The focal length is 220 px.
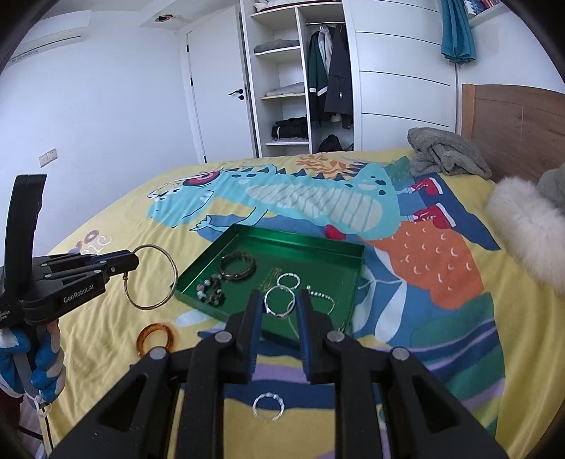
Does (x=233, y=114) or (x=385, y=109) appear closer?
(x=385, y=109)

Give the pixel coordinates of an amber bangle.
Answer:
[155,337]

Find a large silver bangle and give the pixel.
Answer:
(173, 272)

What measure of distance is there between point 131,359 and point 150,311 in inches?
4.17

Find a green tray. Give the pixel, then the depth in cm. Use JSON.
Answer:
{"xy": [208, 257], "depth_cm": 43.0}

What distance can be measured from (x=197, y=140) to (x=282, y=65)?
133.8 centimetres

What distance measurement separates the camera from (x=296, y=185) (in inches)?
28.02

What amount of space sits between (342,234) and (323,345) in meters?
0.399

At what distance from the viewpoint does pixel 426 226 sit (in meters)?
0.411

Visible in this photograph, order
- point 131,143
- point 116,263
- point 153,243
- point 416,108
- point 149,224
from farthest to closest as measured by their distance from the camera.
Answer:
point 131,143
point 416,108
point 149,224
point 153,243
point 116,263

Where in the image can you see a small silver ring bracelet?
(272, 305)

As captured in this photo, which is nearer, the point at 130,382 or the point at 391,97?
the point at 130,382

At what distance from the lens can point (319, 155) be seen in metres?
1.055

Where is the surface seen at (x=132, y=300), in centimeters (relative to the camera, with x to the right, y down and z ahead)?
(-30.9, 13.1, 36.4)

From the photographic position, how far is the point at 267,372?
0.804ft

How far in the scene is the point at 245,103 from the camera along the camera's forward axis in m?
1.697

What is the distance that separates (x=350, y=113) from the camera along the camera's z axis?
1203mm

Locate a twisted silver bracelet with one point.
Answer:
(268, 406)

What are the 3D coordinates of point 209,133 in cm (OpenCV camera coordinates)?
(-80.2, -118.3, 217.3)

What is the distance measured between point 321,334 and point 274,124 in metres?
1.846

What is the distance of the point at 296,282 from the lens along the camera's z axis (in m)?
0.372

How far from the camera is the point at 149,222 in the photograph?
0.617 m
